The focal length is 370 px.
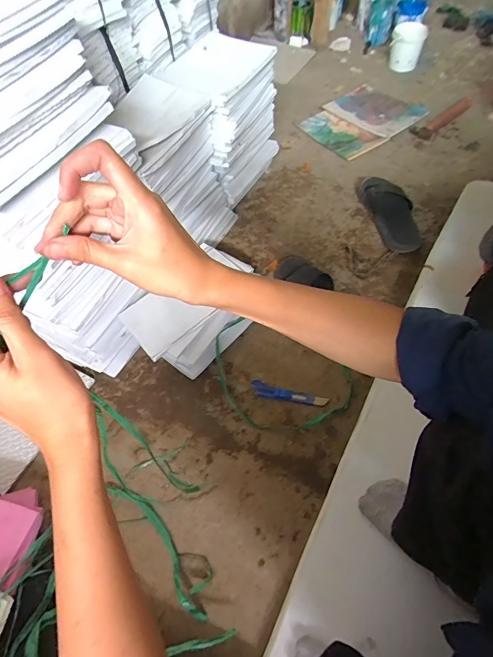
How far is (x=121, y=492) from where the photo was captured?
2.265 feet

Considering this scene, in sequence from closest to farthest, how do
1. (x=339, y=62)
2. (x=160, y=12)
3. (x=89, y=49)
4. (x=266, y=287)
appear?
(x=266, y=287) < (x=89, y=49) < (x=160, y=12) < (x=339, y=62)

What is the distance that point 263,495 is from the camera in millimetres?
680

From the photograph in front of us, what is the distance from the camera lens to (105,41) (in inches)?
29.68

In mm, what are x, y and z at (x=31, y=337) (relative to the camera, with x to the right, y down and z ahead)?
(-131, 5, 227)

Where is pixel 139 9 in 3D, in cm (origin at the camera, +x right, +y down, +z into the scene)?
(-23.2, -69.1, 80.6)

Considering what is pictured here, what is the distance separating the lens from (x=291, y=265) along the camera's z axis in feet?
3.20

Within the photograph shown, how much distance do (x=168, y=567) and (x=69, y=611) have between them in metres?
0.47

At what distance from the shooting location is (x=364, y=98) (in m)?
1.42

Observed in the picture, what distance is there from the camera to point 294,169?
119.6 cm

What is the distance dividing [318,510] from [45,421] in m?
0.56

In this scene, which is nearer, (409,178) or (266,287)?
(266,287)

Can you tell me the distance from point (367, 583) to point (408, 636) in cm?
7.4

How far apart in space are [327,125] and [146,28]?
690mm

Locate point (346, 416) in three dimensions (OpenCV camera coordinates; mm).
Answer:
(201, 178, 751)

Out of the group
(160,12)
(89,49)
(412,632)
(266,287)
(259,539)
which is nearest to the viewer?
(266,287)

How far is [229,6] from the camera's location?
1434mm

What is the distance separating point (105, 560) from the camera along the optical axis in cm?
23.1

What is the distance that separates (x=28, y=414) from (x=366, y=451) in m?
0.58

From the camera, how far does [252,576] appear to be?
0.61 m

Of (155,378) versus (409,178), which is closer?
(155,378)

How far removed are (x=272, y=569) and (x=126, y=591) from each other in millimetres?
464

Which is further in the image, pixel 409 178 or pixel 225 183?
pixel 409 178
